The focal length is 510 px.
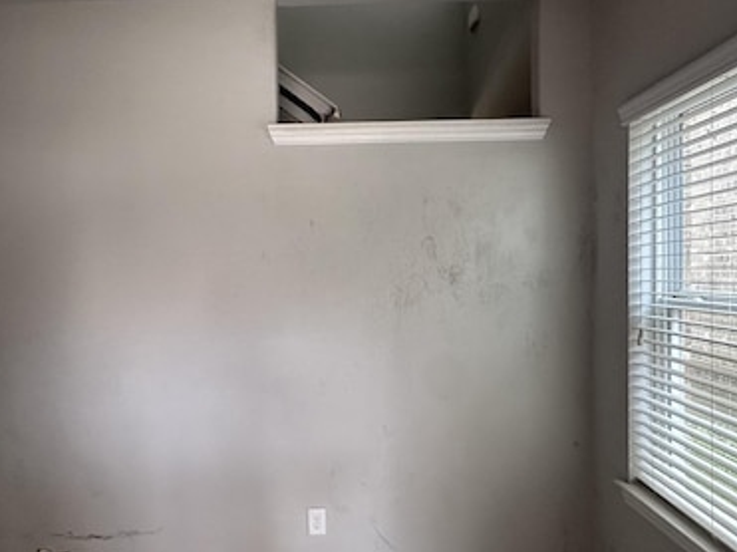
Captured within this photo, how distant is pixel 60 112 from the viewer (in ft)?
6.60

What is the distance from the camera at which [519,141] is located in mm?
2116

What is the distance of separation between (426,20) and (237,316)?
6.57ft

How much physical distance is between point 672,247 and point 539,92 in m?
0.83

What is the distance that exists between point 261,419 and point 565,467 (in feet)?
4.12

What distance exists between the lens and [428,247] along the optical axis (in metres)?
2.11

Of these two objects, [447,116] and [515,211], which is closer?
[515,211]

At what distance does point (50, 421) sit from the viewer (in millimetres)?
2020

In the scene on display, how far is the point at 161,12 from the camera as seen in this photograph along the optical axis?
6.65 ft

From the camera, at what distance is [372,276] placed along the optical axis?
2.10 metres

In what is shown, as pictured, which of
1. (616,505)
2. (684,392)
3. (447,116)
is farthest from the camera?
(447,116)

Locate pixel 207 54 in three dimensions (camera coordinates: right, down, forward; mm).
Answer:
(-669, -905, 2036)

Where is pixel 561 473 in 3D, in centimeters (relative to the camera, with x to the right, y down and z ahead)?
(77, 81, 214)

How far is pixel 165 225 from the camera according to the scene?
2.04 meters

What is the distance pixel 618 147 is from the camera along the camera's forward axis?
192 centimetres

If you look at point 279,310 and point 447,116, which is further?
point 447,116

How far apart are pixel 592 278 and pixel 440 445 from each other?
915 millimetres

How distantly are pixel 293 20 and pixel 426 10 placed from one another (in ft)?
2.46

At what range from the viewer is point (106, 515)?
203 cm

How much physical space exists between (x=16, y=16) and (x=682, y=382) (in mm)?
2809

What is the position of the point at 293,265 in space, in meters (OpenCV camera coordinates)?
(-0.32, -0.04, 2.08)

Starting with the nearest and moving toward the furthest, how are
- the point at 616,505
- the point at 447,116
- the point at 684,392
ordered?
the point at 684,392 → the point at 616,505 → the point at 447,116
